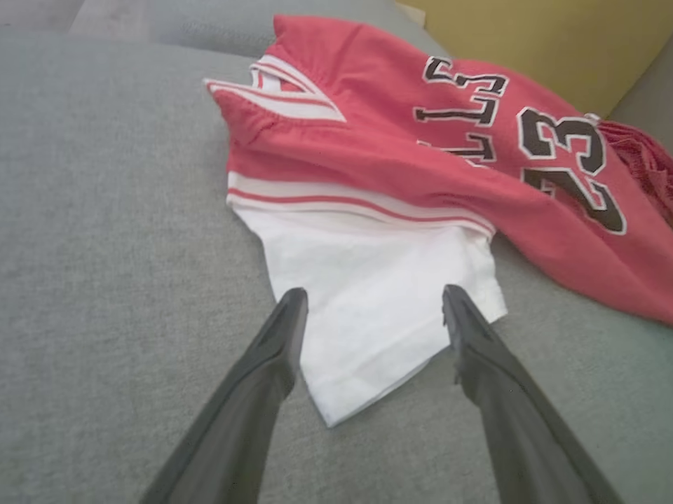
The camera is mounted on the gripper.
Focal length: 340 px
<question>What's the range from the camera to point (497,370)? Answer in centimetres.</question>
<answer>The depth is 6.8 cm.</answer>
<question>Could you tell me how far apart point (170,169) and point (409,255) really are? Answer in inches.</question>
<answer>~5.3 in</answer>
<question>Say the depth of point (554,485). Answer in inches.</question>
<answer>It's roughly 1.9 in from the lens.</answer>
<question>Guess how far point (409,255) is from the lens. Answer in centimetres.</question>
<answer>Point (409,255) sits about 17.9 cm away.</answer>
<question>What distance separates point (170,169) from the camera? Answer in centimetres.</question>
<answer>19.0 cm.</answer>
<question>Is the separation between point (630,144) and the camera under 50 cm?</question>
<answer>yes</answer>
